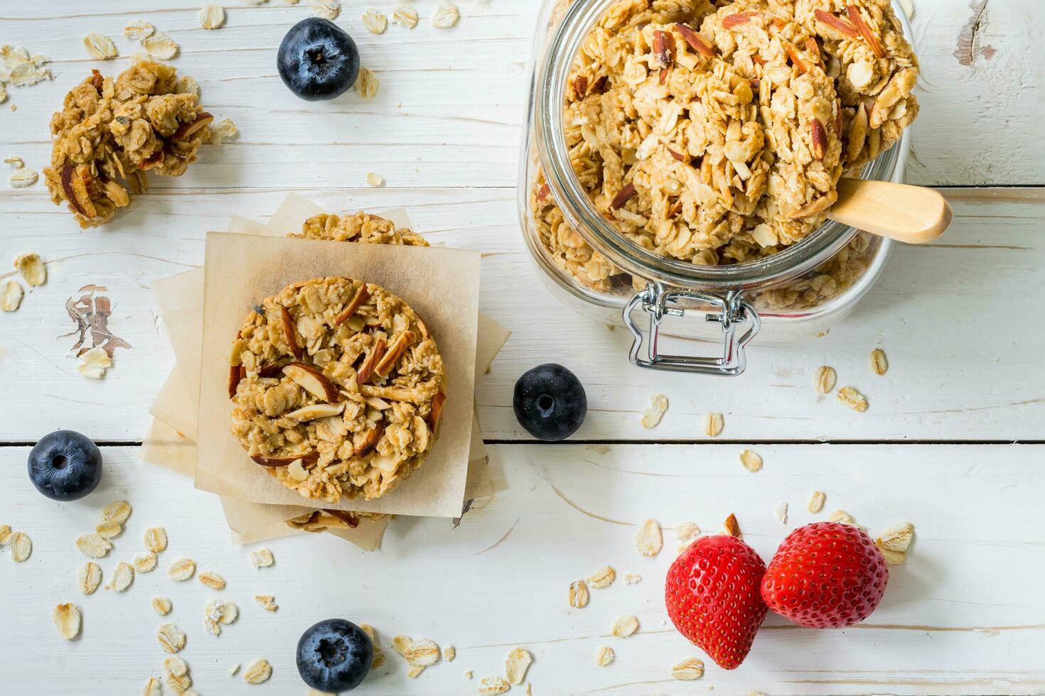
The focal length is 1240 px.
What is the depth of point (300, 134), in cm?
31.4
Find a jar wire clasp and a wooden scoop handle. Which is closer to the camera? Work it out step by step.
Jar wire clasp: pixel (713, 312), depth ~ 27.0 cm
Wooden scoop handle: pixel (891, 210), depth ~ 22.5 cm
Comparison: 22.5 < 27.0
Answer: wooden scoop handle
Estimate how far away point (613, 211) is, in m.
0.255
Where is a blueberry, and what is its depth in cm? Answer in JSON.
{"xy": [318, 60], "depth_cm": 30.1}
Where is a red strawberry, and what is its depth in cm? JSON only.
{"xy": [717, 597], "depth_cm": 29.4}
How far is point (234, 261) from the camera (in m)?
0.285
